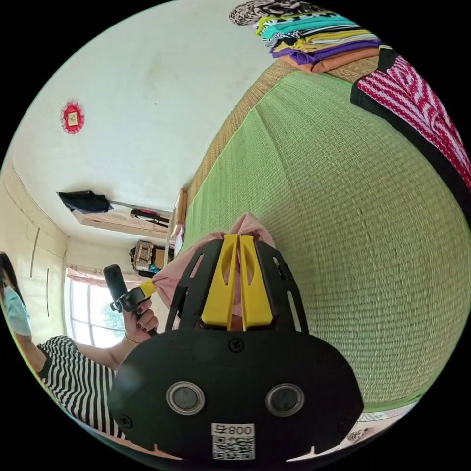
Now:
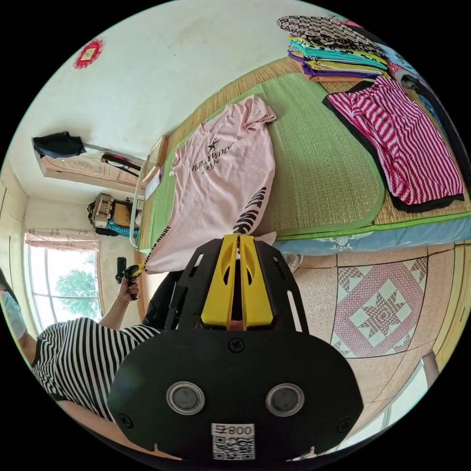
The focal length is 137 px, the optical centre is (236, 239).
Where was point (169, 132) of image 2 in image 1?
[186, 185]
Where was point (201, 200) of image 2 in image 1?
hidden
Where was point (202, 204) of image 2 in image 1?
hidden
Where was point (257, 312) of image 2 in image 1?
on the gripper
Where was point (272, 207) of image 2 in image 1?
hidden
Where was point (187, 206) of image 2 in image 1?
hidden
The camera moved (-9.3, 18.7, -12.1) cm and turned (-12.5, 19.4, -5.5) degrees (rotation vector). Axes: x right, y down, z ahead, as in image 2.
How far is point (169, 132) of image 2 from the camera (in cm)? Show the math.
In image 1: (186, 185)
Lens distortion: too large to triangulate
Depth by eye ~ 82.0 cm
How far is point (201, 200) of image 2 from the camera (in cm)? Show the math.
In image 1: hidden, so can't triangulate
Depth by eye ~ 47.4 cm
